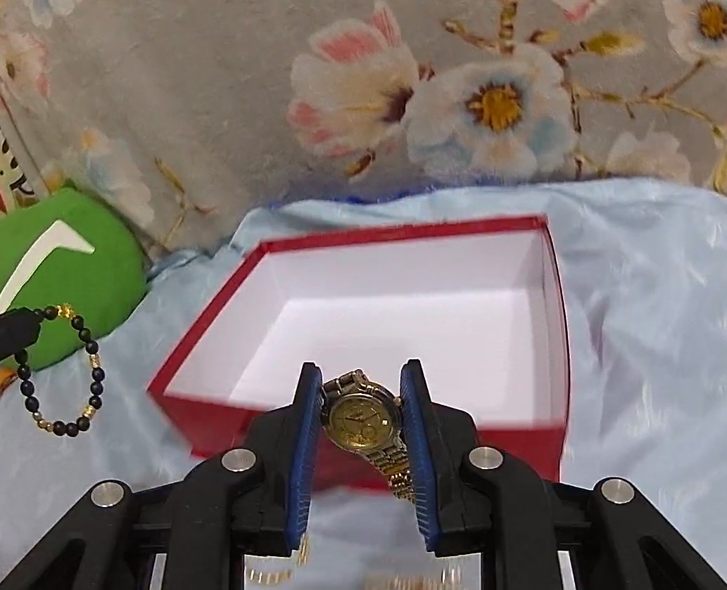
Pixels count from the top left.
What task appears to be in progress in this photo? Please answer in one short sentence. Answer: A gripper appears to be moving a wristwatch, possibly to place it in an open box.
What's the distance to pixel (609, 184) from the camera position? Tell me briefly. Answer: Looks like 500 millimetres.
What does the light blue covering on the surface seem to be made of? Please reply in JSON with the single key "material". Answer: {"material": "fabric"}
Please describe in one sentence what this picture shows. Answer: A gripper holds a gold-toned wristwatch in front of an open red box with a white interior on light blue cloth, with a beaded bracelet held at the left and a floral-patterned backdrop behind.
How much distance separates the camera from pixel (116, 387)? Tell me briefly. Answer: Depth: 487 millimetres.
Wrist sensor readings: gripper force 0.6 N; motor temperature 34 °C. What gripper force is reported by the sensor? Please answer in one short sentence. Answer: The reported gripper force is 0.6 N.
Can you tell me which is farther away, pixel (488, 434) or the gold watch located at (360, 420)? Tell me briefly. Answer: Farther: pixel (488, 434)
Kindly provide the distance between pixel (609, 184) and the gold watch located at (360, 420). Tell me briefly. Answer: About 535 millimetres.
